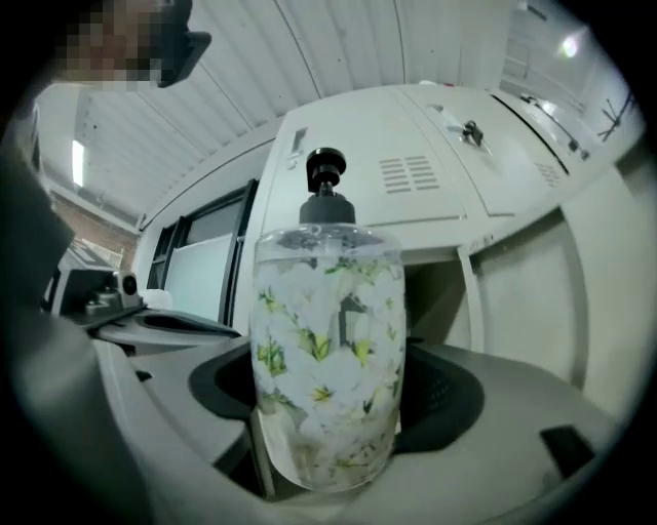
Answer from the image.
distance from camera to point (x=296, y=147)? Roughly 25.4 cm.
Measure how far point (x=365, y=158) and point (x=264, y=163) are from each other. Roughly 147.2 cm.
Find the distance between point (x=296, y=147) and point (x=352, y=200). Roughly 18.8 cm.
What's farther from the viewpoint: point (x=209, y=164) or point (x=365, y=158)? Point (x=209, y=164).
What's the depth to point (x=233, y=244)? Roughly 118.6 cm.
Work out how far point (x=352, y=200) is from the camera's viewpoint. Roughly 17.9 cm.
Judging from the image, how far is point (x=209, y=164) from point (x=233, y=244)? Roughly 110.8 cm.
